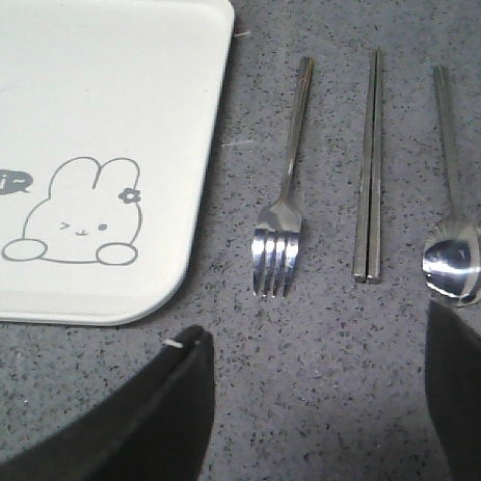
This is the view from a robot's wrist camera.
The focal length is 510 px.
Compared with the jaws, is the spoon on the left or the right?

Right.

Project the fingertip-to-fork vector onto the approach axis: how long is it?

About 15.1 centimeters.

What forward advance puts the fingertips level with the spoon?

About 15.2 centimeters.

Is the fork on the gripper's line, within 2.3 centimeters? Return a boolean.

False

